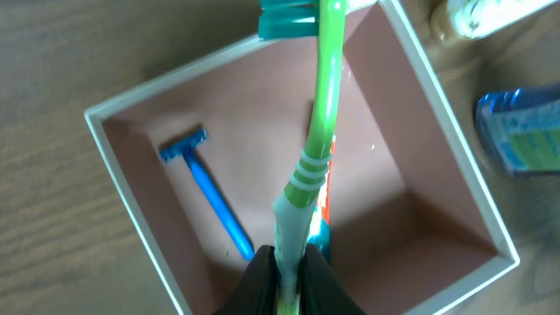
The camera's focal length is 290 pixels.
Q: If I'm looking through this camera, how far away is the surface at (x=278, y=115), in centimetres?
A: I'd say 25 cm.
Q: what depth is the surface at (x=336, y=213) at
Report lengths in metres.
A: I'd say 0.25 m.
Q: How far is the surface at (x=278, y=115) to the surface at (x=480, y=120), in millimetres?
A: They're about 191 mm apart.
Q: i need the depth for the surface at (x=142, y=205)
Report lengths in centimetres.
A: Approximately 16 cm.
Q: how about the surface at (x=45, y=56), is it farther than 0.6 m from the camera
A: No
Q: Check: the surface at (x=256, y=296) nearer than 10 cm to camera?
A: Yes
